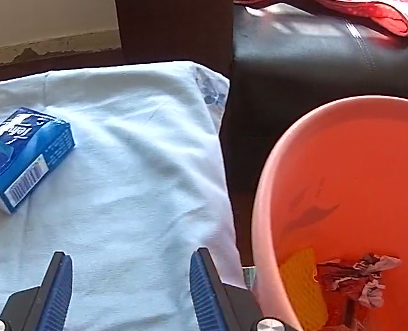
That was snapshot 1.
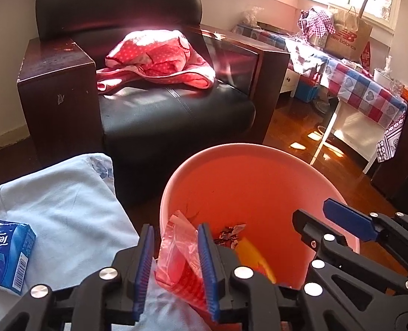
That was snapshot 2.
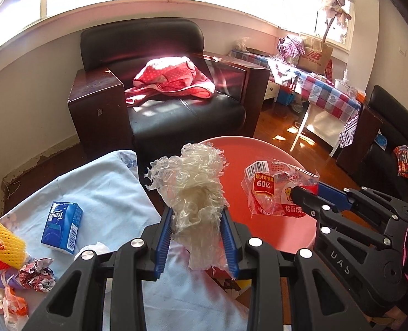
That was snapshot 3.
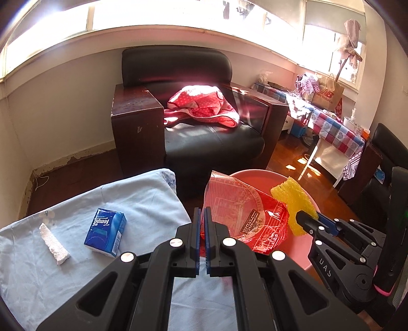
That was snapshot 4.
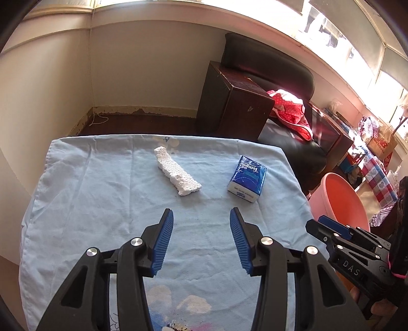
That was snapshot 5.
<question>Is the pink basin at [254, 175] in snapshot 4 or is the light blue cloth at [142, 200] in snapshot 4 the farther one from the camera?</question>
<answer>pink basin</answer>
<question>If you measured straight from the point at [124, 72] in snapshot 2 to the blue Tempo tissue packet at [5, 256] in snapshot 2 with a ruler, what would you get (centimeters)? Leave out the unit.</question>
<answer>70.7</answer>
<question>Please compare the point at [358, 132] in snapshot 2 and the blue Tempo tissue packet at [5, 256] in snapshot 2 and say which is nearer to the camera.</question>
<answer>blue Tempo tissue packet at [5, 256] in snapshot 2</answer>
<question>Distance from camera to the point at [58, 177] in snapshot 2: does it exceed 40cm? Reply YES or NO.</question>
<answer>NO.</answer>
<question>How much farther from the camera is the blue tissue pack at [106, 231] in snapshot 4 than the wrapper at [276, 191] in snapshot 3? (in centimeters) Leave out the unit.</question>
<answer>4.5</answer>
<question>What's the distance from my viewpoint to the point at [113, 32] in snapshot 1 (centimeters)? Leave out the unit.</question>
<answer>126.7</answer>
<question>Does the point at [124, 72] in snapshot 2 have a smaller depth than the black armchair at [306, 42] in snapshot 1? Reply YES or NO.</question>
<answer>NO.</answer>
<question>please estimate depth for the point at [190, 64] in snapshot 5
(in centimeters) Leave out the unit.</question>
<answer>96.1</answer>
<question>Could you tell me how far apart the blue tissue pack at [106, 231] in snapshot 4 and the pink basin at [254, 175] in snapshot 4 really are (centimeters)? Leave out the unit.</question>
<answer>29.5</answer>
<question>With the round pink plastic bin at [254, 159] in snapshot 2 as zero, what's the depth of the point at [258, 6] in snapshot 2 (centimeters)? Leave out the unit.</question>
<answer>118.1</answer>
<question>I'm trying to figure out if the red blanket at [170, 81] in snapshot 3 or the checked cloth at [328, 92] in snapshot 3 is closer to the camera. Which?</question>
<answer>red blanket</answer>
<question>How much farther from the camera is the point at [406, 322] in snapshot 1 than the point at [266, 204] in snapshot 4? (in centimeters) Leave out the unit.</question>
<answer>14.5</answer>
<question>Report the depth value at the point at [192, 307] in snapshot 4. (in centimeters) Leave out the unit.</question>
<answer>15.1</answer>
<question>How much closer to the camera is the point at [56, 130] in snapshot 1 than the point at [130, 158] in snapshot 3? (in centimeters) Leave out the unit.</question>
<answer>7.1</answer>
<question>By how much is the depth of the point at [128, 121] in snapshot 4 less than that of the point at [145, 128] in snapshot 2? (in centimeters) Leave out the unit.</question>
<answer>16.3</answer>
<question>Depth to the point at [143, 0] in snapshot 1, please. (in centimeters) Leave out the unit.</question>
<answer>49.6</answer>
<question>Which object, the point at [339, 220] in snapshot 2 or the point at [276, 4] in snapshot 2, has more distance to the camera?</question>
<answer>point at [276, 4] in snapshot 2</answer>
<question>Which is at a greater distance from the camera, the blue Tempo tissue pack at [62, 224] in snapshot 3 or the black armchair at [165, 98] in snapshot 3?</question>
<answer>black armchair</answer>
